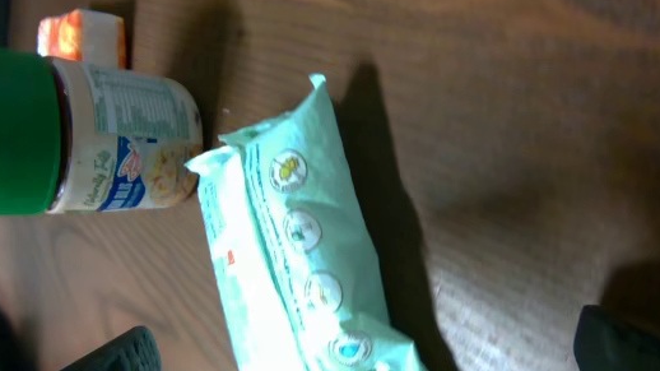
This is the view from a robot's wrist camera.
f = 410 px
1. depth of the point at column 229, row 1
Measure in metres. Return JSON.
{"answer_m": 0.19}
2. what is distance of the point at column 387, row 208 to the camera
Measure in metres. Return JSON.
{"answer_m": 0.14}
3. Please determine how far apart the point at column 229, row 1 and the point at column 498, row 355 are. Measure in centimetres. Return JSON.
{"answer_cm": 18}
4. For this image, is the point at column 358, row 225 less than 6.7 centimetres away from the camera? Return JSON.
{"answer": false}
